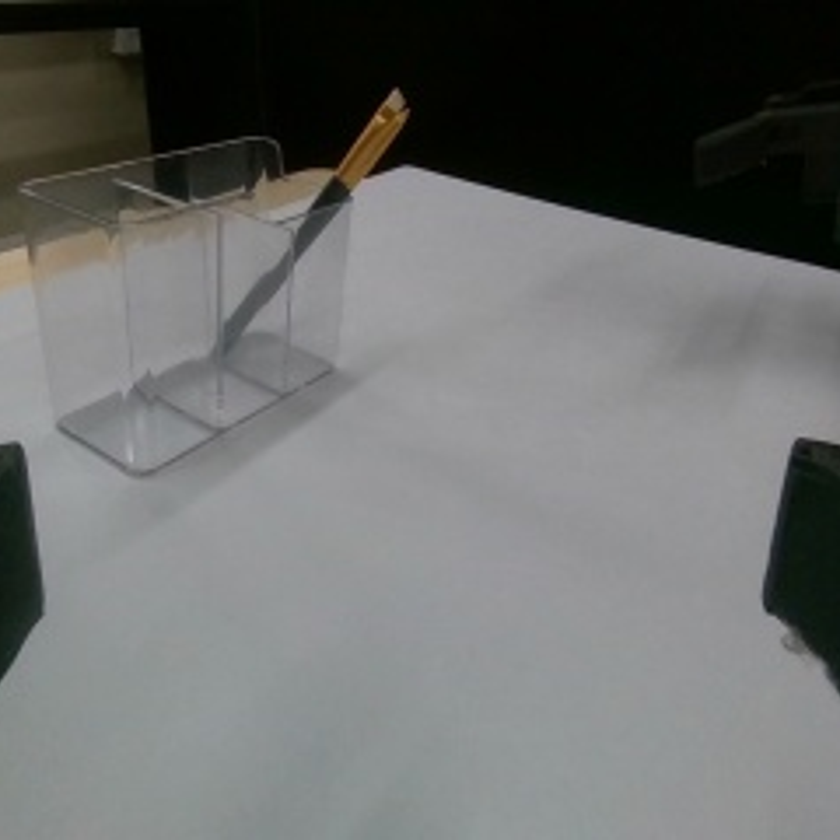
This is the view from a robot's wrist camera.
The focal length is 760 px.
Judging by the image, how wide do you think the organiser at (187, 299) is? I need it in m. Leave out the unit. 0.132
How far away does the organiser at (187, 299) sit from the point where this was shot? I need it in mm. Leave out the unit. 272
